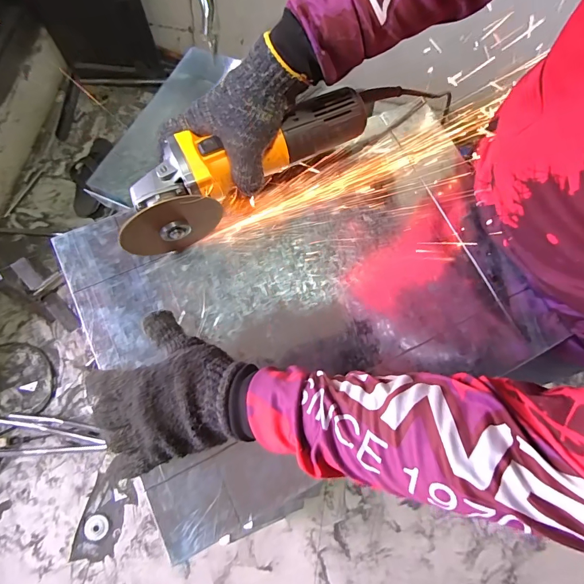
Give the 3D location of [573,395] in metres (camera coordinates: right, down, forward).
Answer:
(0.158, 0.058, 0.208)

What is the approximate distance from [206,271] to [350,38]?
0.882 feet

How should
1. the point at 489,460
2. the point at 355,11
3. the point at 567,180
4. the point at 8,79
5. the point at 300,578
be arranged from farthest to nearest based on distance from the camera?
1. the point at 8,79
2. the point at 300,578
3. the point at 355,11
4. the point at 567,180
5. the point at 489,460

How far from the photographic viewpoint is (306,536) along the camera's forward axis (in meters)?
1.085

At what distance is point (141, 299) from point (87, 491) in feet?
3.025

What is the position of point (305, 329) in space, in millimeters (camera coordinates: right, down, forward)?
(15, 41, 416)

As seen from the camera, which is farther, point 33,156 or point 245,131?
point 33,156

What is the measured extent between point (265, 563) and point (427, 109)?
1.142 meters

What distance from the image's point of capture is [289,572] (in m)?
1.025

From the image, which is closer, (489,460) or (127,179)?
(489,460)

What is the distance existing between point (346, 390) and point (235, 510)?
176mm

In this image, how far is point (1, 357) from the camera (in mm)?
1134

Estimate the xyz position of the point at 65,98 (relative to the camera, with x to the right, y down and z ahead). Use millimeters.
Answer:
(-844, -722, 1391)

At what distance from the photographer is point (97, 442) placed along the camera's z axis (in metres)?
1.005

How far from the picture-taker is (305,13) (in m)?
0.304

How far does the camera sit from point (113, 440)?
0.347 metres

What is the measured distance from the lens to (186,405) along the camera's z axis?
33.6cm

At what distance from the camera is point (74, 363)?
114.6cm

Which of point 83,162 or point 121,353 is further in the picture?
point 83,162

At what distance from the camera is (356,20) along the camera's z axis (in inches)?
12.00

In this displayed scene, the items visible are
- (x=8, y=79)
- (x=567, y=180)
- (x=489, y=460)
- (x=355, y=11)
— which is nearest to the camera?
(x=489, y=460)

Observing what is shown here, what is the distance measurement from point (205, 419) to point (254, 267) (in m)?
0.173

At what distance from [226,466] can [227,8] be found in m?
1.419
